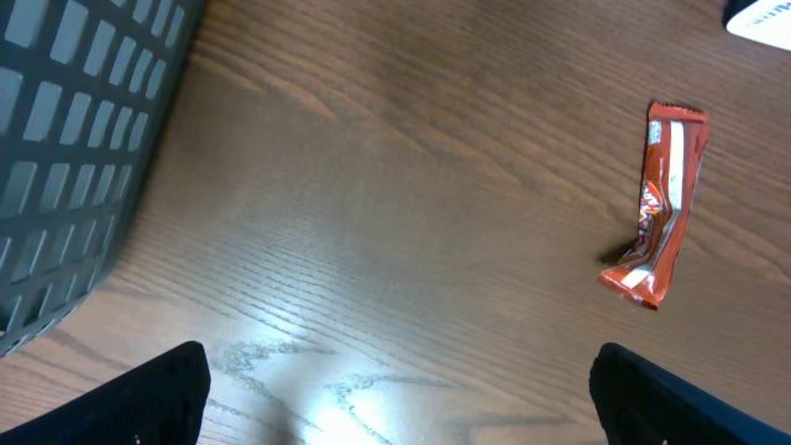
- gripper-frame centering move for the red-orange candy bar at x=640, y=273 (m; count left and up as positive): [-0.193, -0.103]
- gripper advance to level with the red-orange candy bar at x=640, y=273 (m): 0.197
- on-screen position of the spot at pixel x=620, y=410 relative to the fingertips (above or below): below
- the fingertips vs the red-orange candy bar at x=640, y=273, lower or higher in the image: lower
